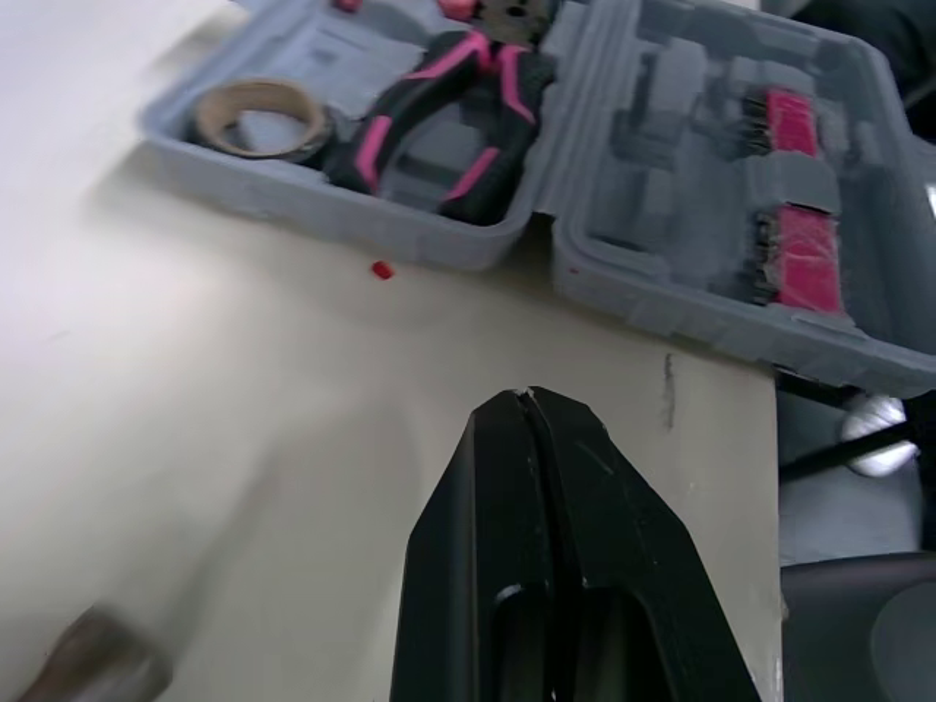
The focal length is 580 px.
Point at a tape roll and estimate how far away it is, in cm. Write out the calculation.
Pixel: (223, 106)
Endpoints: (195, 113), (332, 125)
Size in pixels = √((332 - 195)² + (125 - 113)²) = 138 px
True size ≈ 4.1 cm
Distance = focal length · true size / size in pixels = 580 · 4.1 / 138 = 17.2 cm
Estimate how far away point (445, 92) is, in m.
0.200
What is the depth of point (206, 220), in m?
0.170
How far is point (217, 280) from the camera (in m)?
0.158
